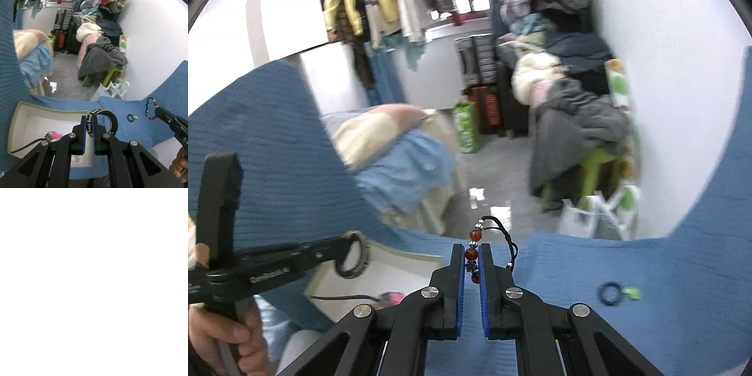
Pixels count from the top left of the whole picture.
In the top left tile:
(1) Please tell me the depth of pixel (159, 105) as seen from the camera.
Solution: 45.8 centimetres.
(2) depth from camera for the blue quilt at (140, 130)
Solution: Somewhere near 44.7 centimetres.
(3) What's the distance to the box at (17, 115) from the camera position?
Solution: Roughly 19.7 centimetres.
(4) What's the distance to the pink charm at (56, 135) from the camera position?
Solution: The depth is 28.1 centimetres.
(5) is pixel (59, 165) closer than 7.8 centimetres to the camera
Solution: yes
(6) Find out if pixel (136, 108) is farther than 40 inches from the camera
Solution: no
